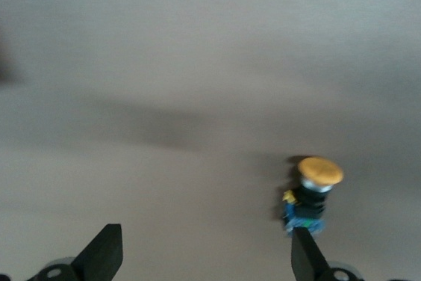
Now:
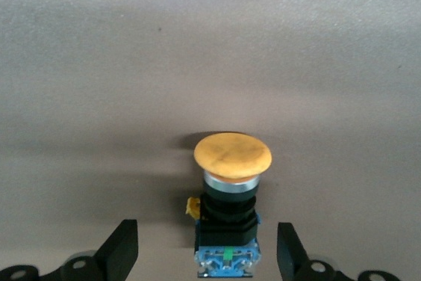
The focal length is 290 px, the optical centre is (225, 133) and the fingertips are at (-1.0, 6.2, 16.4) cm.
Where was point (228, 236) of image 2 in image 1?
[308, 214]
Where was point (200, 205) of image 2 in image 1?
[294, 194]
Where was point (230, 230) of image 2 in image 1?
[309, 211]
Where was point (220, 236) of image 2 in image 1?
[304, 213]
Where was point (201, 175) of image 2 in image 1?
[299, 179]
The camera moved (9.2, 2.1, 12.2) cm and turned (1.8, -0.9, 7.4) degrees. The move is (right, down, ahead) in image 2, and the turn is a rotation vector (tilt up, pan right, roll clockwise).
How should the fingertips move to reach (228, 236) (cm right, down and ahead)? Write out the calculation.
Match in image 1: (308, 214)
Lens distortion: small
Without the rotation = (308, 214) rotated by (-1.8, 0.9, -7.4) degrees = (324, 212)
Disparity in x = 324 - 228 = 96 px
Pixels from centre = 324 - 225 = 99 px
Depth = (focal length * move right - pixels from centre * move ahead) / disparity = (290 * 9.2 - 99 * 12.2) / 96 = (2668 - 1207.8) / 96 = 1460.2 / 96 = 15.2 cm
Right of the camera = (x - centre x) * depth / focal length = (228 - 225) * 15.2 / 290 = 0.2 cm
Down from the camera = (y - centre y) * depth / focal length = (236 - 133) * 15.2 / 290 = 5.4 cm
From the fingertips = (right, down, depth) - fingertips = (0.2, 5.4, 15.2) - (-1.0, 6.2, 16.4) = (1.2, -0.8, -1.2) cm
Would the fingertips close on that exact spot? yes
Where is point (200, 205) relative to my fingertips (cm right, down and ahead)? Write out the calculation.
Match in image 1: (294, 194)
Lens distortion: small
Without the rotation = (294, 194) rotated by (-1.8, 0.9, -7.4) degrees = (307, 194)
Disparity in x = 307 - 200 = 107 px
Pixels from centre = 307 - 225 = 82 px
Depth = (focal length * move right - pixels from centre * move ahead) / disparity = (290 * 9.2 - 82 * 12.2) / 107 = (2668 - 1000.4) / 107 = 1667.6 / 107 = 15.6 cm
Right of the camera = (x - centre x) * depth / focal length = (200 - 225) * 15.6 / 290 = -1.3 cm
Down from the camera = (y - centre y) * depth / focal length = (205 - 133) * 15.6 / 290 = 3.9 cm
From the fingertips = (right, down, depth) - fingertips = (-1.3, 3.9, 15.6) - (-1.0, 6.2, 16.4) = (-0.3, -2.3, -0.8) cm
Would the fingertips close on that exact spot? no
